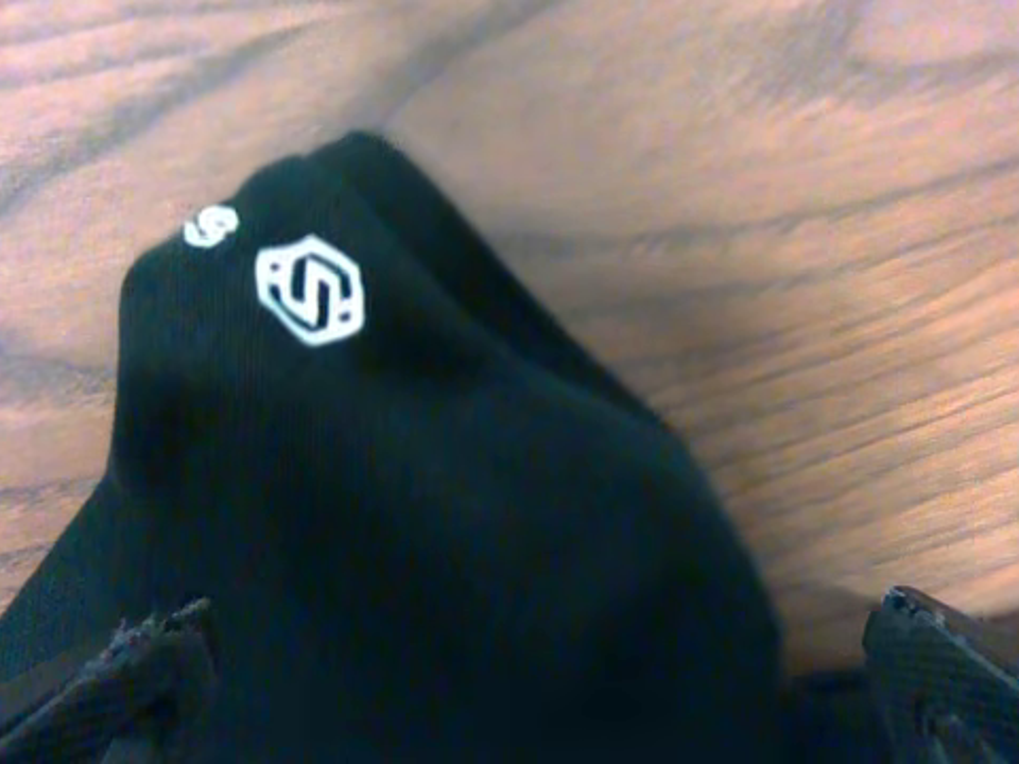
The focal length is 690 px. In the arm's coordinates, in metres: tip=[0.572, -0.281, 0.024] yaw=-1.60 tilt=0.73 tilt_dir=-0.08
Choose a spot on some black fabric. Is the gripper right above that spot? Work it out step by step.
Black fabric: at (429, 510)
Spot straight below the gripper: (534, 617)
Gap right in the picture ≈ -0.019 m
Gap up in the picture ≈ 0.017 m
Picture right, in the arm's axes = (cos(yaw), sin(yaw)) = (cos(-1.60), sin(-1.60)) = (-0.029, -1.000)
Picture up, in the arm's axes = (-sin(yaw), cos(yaw)) = (1.000, -0.029)
Move = gap right · picture right + gap up · picture up = -0.019 · (-0.029, -1.000) + 0.017 · (1.000, -0.029) = (0.018, 0.019) m
New position = tip + move = (0.572, -0.281) + (0.018, 0.019) = (0.590, -0.262) m
Distance to move = √(0.018² + 0.019²) = 0.026 m
Lined up (within 0.02 m)? 0.026 ≥ 0.02, so no
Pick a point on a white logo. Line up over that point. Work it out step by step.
White logo: at (308, 276)
Spot straight below the gripper: (534, 617)
Gap right in the picture ≈ -0.044 m
Gap up in the picture ≈ 0.061 m
Picture right, in the arm's axes = (cos(yaw), sin(yaw)) = (cos(-1.60), sin(-1.60)) = (-0.029, -1.000)
Picture up, in the arm's axes = (-sin(yaw), cos(yaw)) = (1.000, -0.029)
Move = gap right · picture right + gap up · picture up = -0.044 · (-0.029, -1.000) + 0.061 · (1.000, -0.029) = (0.062, 0.042) m
New position = tip + move = (0.572, -0.281) + (0.062, 0.042) = (0.634, -0.239) m
Distance to move = √(0.062² + 0.042²) = 0.075 m
Lined up already (within 0.02 m)? 0.075 ≥ 0.02, so no
